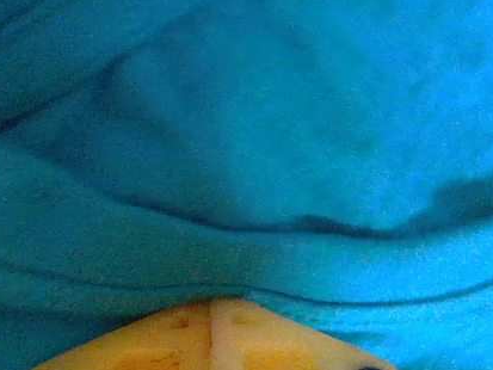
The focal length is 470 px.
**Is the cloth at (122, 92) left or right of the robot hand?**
left

